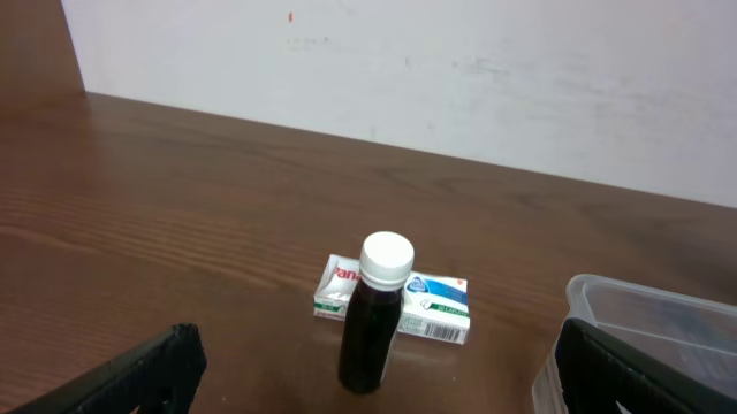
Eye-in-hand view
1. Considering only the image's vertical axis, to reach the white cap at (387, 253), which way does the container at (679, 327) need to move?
up
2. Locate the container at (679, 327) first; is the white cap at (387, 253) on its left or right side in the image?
left
